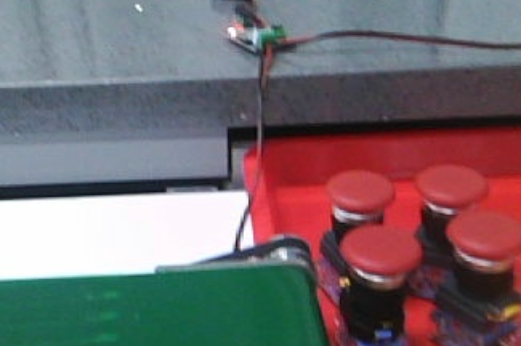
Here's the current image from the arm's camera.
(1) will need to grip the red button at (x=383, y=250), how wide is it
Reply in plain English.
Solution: Something like 0.04 meters.
